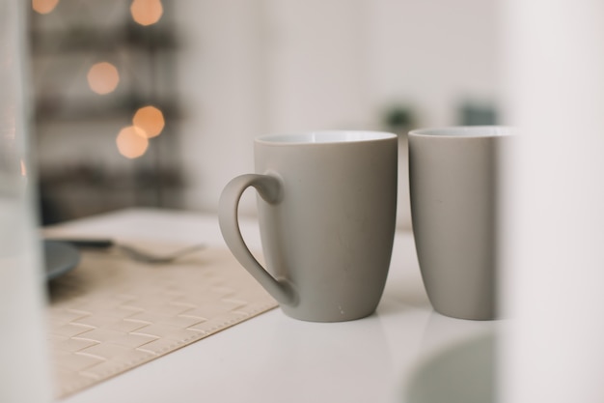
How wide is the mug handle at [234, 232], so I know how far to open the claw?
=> 4 cm.
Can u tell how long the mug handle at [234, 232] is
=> 8 cm.
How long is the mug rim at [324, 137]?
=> 9 cm.
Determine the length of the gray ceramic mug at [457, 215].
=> 11 cm.
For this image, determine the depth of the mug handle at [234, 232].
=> 56 cm.
